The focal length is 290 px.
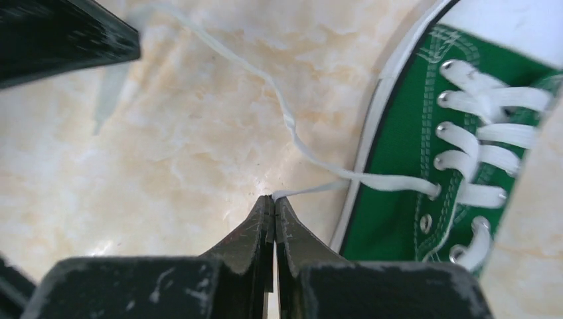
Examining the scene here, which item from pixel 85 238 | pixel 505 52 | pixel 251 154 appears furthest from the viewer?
pixel 85 238

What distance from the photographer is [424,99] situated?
15.8 centimetres

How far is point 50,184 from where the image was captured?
235 millimetres

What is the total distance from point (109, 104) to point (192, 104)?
6.8cm

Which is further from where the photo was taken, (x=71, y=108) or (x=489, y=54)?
(x=71, y=108)

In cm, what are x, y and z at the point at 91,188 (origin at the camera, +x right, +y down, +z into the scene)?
(-15.4, 2.2, 23.0)

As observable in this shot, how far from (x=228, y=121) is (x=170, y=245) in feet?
0.353

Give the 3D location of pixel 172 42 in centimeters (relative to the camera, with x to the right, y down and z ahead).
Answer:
(-8.1, -8.9, 21.2)

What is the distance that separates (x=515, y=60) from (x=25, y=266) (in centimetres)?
38.1

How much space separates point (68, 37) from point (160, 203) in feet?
0.455

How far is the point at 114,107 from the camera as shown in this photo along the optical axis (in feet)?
0.729

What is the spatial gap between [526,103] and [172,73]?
21.7 centimetres

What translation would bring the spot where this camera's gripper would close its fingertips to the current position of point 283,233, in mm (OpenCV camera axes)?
(5, 3, -56)

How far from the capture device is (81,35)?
11.3 centimetres

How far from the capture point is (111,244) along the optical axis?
0.232 meters

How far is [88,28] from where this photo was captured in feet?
0.372

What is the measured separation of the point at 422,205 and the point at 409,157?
1.07 inches

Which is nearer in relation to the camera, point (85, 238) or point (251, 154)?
point (251, 154)

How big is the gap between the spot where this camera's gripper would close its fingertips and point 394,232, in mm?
71

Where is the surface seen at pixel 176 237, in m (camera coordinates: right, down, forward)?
(-0.082, 0.059, 0.224)

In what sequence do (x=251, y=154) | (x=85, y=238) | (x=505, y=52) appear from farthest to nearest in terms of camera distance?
(x=85, y=238), (x=251, y=154), (x=505, y=52)

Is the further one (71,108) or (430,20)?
(71,108)

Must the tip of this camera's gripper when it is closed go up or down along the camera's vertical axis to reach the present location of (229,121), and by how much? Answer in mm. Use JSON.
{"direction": "up", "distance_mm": 50}

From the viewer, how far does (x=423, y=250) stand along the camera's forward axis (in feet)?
0.478

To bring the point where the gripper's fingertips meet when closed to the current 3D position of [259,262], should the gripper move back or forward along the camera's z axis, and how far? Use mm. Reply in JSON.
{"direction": "back", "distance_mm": 79}

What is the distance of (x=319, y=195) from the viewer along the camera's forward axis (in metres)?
0.207

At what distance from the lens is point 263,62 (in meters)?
0.205
